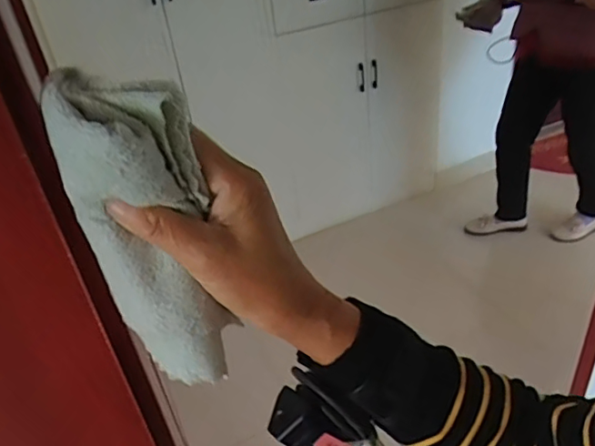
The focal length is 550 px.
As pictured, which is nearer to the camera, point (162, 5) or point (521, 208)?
point (162, 5)

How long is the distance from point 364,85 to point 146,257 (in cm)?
239.8

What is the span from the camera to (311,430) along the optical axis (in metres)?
0.334

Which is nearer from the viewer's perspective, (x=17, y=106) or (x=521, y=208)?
(x=17, y=106)

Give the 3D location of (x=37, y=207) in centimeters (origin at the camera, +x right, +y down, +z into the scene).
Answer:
(-13.2, -0.8, 28.3)

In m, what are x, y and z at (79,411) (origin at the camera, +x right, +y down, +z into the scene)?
(-0.143, 0.124, 0.363)

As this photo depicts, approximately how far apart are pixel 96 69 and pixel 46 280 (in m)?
1.527

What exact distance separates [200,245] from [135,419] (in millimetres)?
176

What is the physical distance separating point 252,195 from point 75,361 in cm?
15.8

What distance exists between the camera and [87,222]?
0.293 metres

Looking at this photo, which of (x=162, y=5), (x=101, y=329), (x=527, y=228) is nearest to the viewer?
(x=101, y=329)

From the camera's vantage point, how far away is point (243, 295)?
286 mm

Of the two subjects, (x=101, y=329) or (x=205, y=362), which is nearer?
(x=205, y=362)

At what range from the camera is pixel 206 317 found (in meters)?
0.297

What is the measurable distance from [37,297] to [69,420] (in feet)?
0.351

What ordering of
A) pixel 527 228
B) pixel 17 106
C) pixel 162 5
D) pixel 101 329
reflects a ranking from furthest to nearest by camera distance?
pixel 527 228, pixel 162 5, pixel 101 329, pixel 17 106

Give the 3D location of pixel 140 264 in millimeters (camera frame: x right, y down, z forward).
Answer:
(-82, 22, 291)

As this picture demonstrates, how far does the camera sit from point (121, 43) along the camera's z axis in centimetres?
168.6

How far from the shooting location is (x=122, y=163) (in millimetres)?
241

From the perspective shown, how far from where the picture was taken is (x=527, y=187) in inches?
107.05

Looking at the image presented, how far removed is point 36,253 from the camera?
29.3 centimetres

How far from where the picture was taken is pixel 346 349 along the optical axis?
309mm

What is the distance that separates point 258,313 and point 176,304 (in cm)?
4.3
